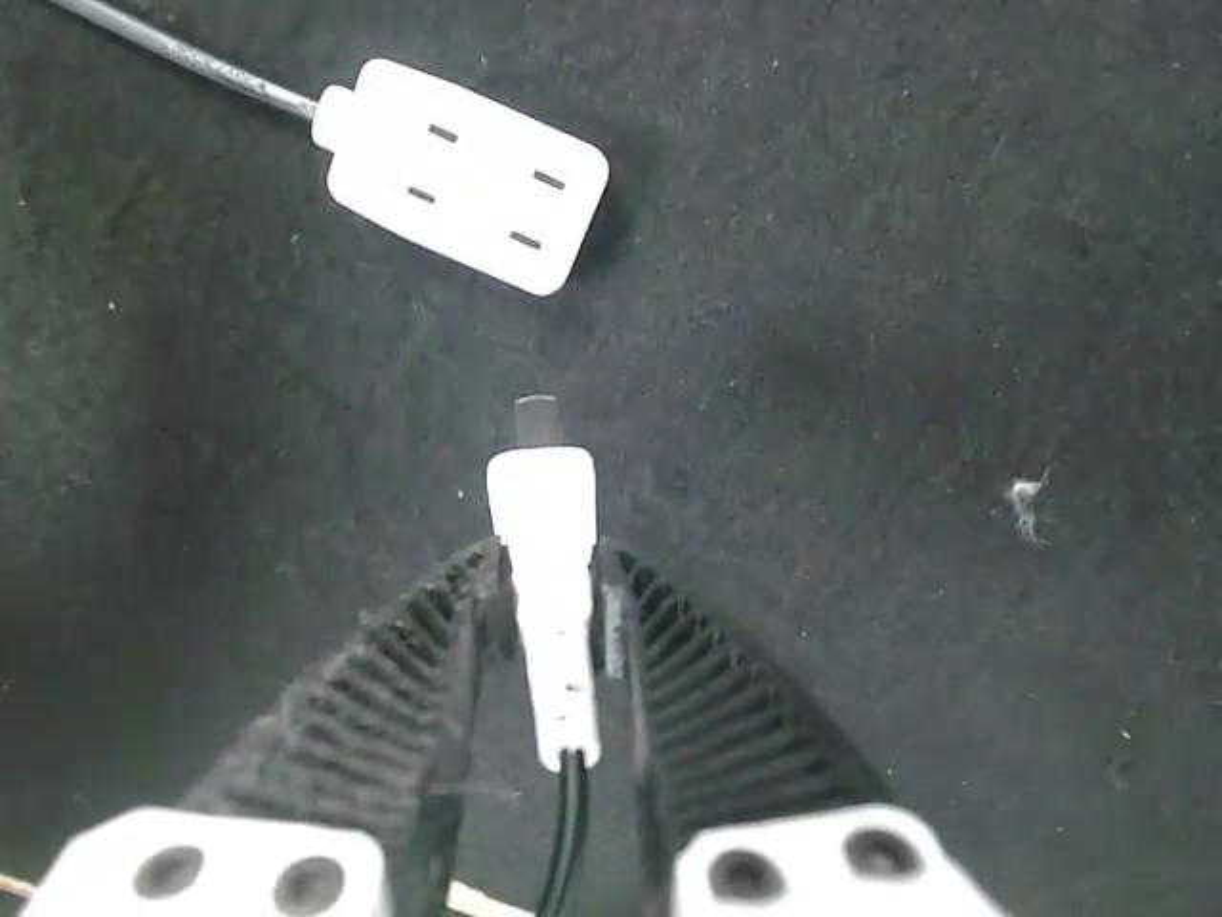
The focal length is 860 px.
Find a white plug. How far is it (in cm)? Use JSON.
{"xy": [464, 176], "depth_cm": 16.1}
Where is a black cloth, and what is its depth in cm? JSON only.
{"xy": [898, 272], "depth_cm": 18.4}
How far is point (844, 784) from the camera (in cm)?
8.4
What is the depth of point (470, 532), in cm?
20.5
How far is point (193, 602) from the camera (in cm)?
21.3
